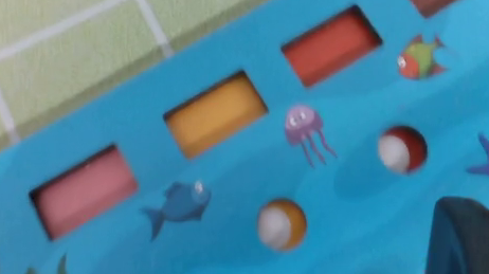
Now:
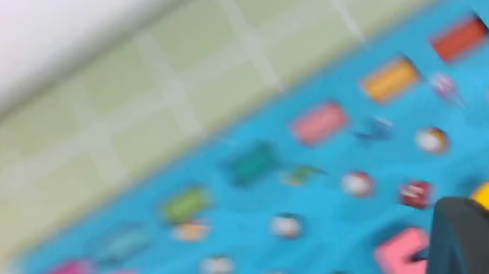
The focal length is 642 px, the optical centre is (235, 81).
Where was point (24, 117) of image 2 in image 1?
out of view
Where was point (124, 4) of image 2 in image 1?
out of view
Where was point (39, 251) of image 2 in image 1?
out of view
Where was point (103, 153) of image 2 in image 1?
out of view
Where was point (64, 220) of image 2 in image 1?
out of view
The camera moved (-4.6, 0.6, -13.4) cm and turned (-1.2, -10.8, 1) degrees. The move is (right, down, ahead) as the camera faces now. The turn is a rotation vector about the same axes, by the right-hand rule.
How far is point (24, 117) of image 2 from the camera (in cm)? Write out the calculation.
In image 1: out of view, so can't triangulate
Depth by eye ~ 37.2 cm
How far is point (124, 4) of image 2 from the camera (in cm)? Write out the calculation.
In image 1: out of view, so can't triangulate
Depth by eye ~ 36.4 cm
